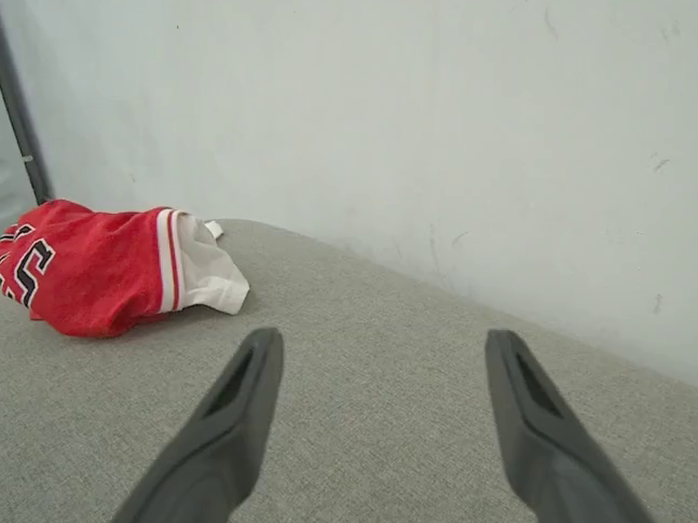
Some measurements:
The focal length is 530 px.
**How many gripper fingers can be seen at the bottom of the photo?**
Two gripper fingers can be seen.

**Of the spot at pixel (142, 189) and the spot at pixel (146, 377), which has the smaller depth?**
spot at pixel (146, 377)

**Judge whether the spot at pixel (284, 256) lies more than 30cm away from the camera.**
Yes.

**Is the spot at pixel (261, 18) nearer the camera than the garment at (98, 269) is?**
No.

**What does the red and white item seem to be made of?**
It seems to be made of fabric.

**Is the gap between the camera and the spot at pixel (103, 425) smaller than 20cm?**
No.

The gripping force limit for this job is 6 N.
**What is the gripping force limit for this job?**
The gripping force limit is 6 N.

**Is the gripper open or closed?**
It is open.

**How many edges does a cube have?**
A cube has twelve edges.

